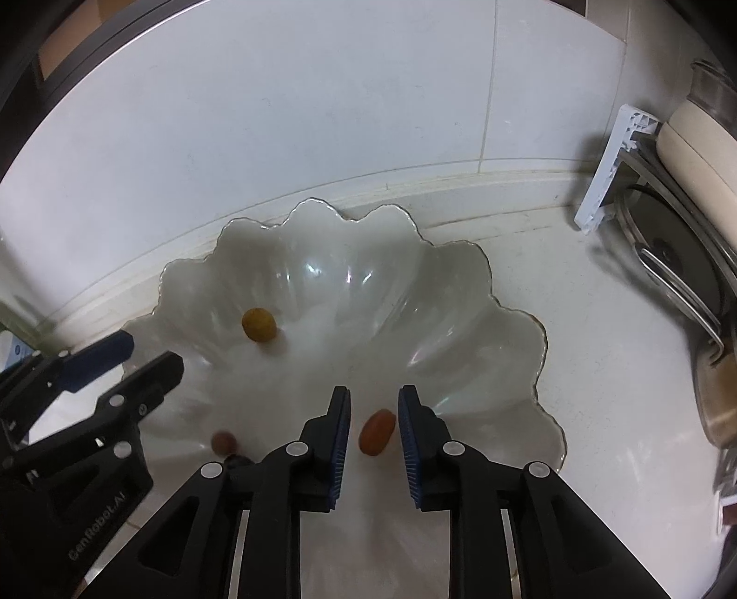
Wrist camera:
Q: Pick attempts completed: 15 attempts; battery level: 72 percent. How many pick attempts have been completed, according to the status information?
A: A total of 15 pick attempts have been completed.
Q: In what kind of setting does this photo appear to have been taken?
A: A kitchen countertop
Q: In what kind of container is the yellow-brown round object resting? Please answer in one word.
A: Bowl
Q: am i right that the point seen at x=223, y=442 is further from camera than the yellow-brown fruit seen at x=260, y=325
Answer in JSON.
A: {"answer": false}
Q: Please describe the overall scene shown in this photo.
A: A large, pale dish with a scalloped rim holds a few small, rounded items, including a yellow-brown one and a reddish-orange oval one. Black gripper parts reach in from the lower edge and the left side. Pale tiles stand behind, and cookware is visible on a rack at the right.
